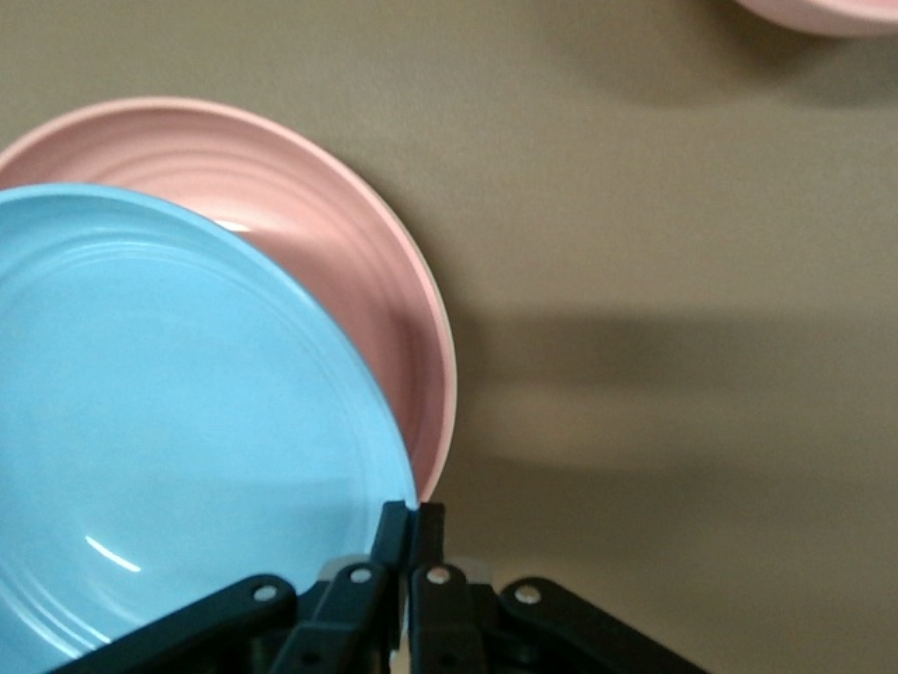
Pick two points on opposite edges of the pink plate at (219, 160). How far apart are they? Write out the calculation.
Physical span ≈ 15.1 cm
Opposite edges: (82, 109), (455, 385)
Span in the image = √((455 − 82)² + (385 − 109)²) = 464 px
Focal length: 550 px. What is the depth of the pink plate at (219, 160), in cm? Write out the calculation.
Depth = focal length × physical span / span in the image = 550 × 15.1 / 464 = 17.9 cm
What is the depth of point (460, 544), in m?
0.24
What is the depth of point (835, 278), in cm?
20.7
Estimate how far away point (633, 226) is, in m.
0.21
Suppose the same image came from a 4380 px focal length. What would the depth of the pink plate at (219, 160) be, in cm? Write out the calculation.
Depth = focal length × physical span / span in the image = 4380 × 15.1 / 464 = 142.5 cm
